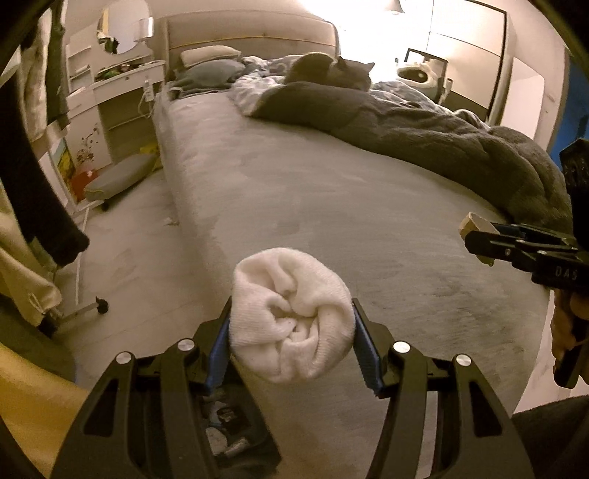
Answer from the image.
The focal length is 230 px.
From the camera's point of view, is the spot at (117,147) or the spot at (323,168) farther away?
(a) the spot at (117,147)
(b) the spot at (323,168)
(a)
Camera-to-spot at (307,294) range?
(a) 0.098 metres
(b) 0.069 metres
(a)
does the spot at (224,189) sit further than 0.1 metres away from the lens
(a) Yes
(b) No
(a)
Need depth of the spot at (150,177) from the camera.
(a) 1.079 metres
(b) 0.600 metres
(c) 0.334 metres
(a)
